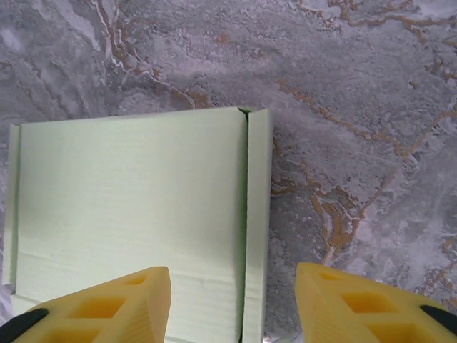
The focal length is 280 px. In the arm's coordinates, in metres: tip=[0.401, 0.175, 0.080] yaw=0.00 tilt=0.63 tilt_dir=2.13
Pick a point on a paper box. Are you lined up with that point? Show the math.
Paper box: pixel (115, 196)
Going straight down, the gripper lands at: (251, 262)
Error right in the picture: about -0.070 m
Error up in the picture: about 0.028 m
Picture right, in the arm's axes = (cos(yaw), sin(yaw)) = (cos(0.00), sin(0.00)) = (1.000, 0.000)
Picture up, in the arm's axes = (-sin(yaw), cos(yaw)) = (0.000, 1.000)
Move = error right * picture right + error up * picture up = -0.070 * (1.000, 0.000) + 0.028 * (0.000, 1.000) = (-0.070, 0.028) m
Goal = tip + move = (0.401, 0.175) + (-0.070, 0.028) = (0.331, 0.203) m
Length of the move = sqrt((-0.070)^2 + 0.028^2) = 0.075 m
Lined up (within 0.02 m)? 0.075 >= 0.02, so no
